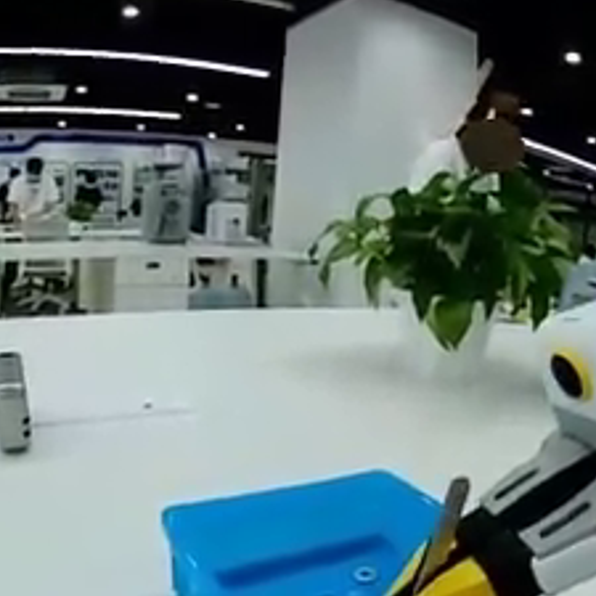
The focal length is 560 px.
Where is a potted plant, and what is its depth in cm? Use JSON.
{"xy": [475, 245], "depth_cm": 70.0}
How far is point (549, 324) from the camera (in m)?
0.23
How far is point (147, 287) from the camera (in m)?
2.64
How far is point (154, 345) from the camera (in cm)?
88.9
